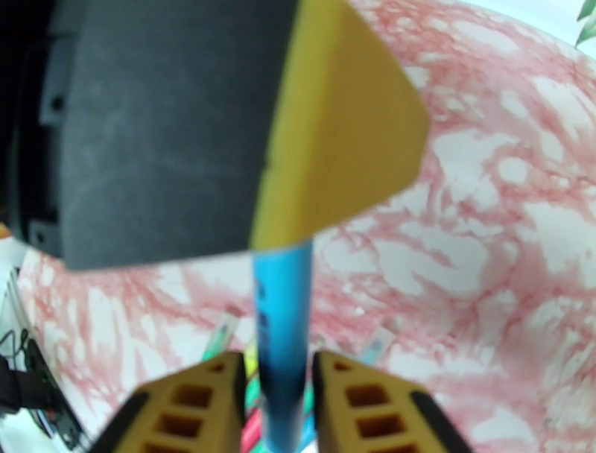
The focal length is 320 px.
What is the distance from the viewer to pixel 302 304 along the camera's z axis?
2.85 inches

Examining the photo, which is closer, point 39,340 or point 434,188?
point 434,188

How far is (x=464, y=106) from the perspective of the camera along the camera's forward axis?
22.8 cm

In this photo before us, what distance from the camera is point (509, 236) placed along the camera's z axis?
0.592 ft

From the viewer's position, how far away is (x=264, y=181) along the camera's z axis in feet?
0.113

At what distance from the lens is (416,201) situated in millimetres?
219

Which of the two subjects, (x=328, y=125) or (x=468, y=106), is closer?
(x=328, y=125)

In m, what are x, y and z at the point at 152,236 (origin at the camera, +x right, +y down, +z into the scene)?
(-0.016, 0.003, 0.037)

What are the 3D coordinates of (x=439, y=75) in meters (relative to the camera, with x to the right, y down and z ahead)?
(0.152, -0.134, 0.247)

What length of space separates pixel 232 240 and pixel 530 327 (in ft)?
0.753

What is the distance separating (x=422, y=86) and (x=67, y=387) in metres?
0.557

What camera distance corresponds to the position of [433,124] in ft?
0.768

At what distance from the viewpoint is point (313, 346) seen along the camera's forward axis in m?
0.211

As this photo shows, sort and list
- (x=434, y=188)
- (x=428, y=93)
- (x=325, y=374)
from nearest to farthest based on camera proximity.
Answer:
(x=325, y=374), (x=434, y=188), (x=428, y=93)

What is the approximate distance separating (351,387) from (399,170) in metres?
0.054

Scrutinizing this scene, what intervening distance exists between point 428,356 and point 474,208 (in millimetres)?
113

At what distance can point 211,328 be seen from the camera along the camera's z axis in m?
0.245
